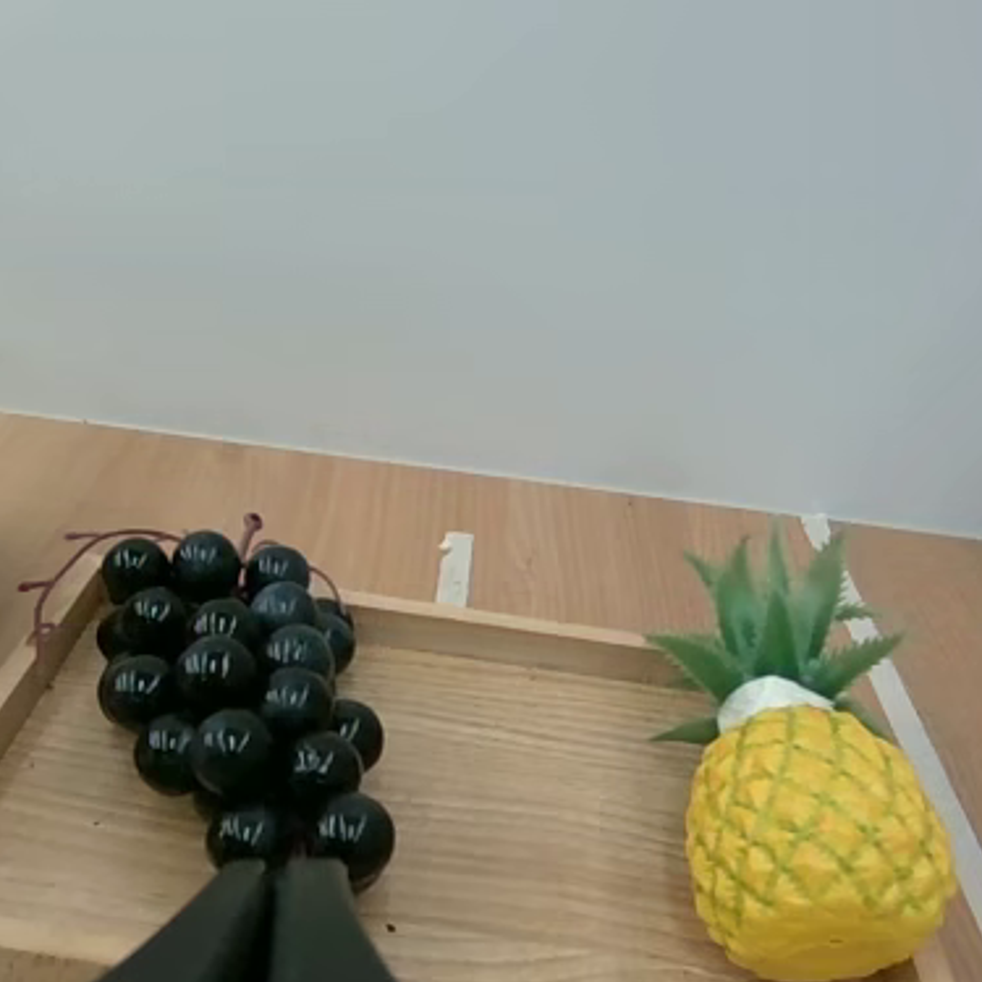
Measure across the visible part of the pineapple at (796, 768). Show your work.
Physical span ≈ 11.7 cm
Edge pixels: (743, 543), (846, 976)
Span in the image = √((846 - 743)² + (976 - 543)²) = 445 px
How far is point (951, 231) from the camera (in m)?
0.396
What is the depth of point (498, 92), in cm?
38.6
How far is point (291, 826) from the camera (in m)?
0.236
